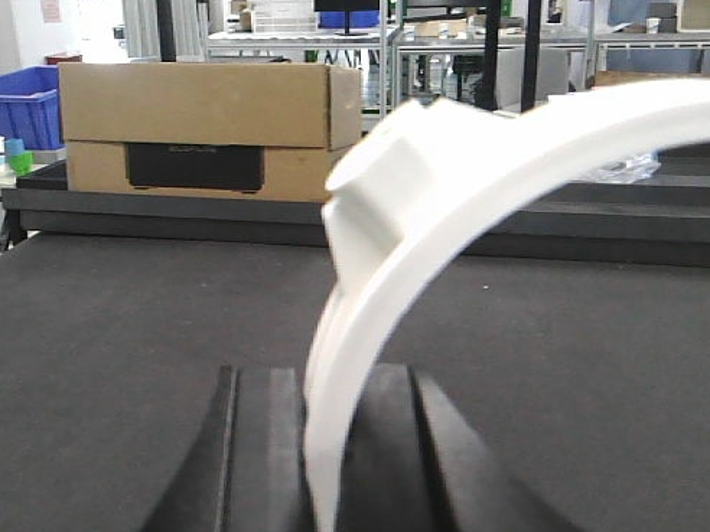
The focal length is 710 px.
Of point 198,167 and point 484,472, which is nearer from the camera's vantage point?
point 484,472

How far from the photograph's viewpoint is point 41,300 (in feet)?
3.15

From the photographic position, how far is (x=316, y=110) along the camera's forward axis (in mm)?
1057

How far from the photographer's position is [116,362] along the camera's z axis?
80.6cm

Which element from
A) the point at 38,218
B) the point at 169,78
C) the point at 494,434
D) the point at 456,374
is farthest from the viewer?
the point at 38,218

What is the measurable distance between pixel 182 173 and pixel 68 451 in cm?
56.8

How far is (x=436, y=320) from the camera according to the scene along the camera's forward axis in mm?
884

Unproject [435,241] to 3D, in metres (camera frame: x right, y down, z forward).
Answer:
(0.009, -0.003, 0.082)

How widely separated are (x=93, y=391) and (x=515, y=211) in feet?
1.98

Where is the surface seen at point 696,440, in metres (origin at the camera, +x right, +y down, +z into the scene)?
(0.304, 0.155, 0.671)

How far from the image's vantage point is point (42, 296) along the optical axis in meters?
0.97

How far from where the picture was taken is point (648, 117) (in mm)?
76

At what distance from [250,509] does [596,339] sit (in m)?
0.81

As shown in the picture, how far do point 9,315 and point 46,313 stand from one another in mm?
49

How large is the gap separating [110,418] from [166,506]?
0.67m

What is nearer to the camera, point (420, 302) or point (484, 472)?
point (484, 472)

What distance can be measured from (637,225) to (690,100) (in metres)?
0.99

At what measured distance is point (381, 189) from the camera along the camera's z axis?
0.09m

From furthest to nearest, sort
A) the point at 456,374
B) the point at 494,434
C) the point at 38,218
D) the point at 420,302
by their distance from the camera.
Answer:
1. the point at 38,218
2. the point at 420,302
3. the point at 456,374
4. the point at 494,434

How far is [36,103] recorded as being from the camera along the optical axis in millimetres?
1725

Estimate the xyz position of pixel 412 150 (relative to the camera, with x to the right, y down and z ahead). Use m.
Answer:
(0.007, -0.015, 0.090)

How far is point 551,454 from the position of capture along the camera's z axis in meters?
0.65

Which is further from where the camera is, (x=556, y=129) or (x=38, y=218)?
(x=38, y=218)
